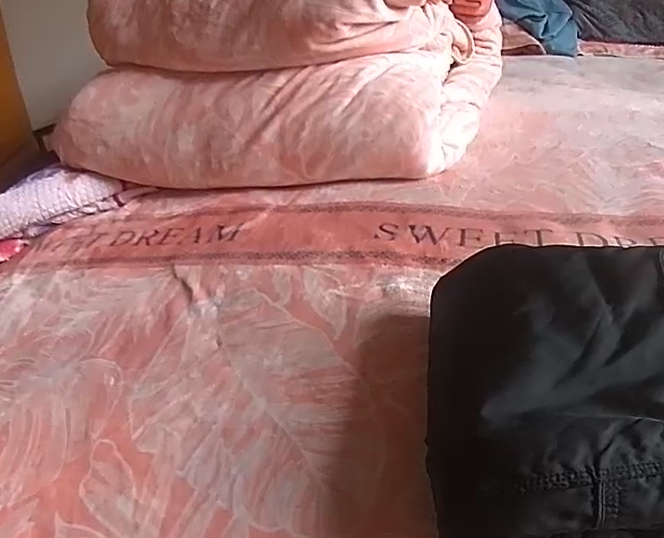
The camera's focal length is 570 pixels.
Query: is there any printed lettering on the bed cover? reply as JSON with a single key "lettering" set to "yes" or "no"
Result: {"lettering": "yes"}
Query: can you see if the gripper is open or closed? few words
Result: can't tell, no gripper visible
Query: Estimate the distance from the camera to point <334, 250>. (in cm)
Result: 59.9 cm
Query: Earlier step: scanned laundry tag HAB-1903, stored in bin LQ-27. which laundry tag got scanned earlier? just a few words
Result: tag HAB-1903
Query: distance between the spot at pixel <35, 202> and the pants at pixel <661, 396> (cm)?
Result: 89.9 cm
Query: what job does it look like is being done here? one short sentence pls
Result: It looks like clothes are being folded on a bed.
